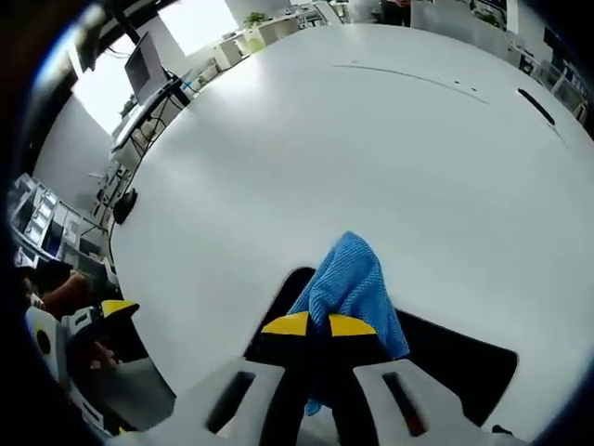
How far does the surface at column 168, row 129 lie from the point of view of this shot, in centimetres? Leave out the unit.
42.8
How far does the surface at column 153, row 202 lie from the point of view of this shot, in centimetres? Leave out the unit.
27.4
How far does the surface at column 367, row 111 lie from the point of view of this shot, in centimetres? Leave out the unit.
21.5
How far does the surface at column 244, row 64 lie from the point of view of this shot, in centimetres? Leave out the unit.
48.7
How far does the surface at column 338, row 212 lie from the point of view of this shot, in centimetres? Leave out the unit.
16.8
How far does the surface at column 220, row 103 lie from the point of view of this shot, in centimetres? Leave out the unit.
35.5
